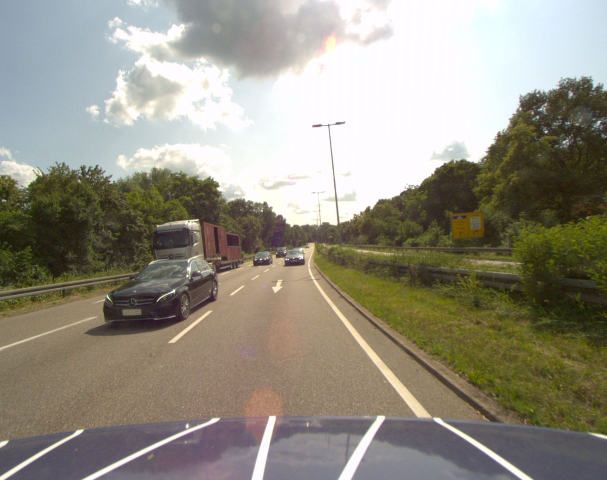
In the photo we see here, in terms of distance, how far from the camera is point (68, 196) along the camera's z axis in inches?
720

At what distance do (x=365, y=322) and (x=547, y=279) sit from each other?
3178 mm

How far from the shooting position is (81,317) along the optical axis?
9121mm

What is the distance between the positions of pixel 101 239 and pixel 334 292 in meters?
19.4

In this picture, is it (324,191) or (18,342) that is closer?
(18,342)

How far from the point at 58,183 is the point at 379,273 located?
826 inches

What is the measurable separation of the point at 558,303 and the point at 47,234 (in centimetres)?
2071

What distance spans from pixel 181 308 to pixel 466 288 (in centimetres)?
606

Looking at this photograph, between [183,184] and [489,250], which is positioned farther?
[183,184]

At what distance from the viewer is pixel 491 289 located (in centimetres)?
655

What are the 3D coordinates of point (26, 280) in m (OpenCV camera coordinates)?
(-13.60, 1.96, 14.34)

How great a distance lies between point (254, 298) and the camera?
11011 mm

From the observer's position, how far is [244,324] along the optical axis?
23.5 feet

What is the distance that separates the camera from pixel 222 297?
11826 millimetres

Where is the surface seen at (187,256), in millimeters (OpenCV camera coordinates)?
(-7069, 1031, 18731)

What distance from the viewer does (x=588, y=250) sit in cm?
432

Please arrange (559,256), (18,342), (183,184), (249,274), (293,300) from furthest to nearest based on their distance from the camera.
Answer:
(183,184) > (249,274) > (293,300) > (18,342) > (559,256)

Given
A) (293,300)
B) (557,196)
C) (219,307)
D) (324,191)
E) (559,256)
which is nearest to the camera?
(559,256)

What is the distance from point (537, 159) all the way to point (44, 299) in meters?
42.4

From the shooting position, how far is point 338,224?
77.6ft

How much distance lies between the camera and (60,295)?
13.1m

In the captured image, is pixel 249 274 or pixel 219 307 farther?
pixel 249 274

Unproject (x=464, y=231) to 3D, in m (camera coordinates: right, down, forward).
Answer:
(13.95, -0.68, 29.91)
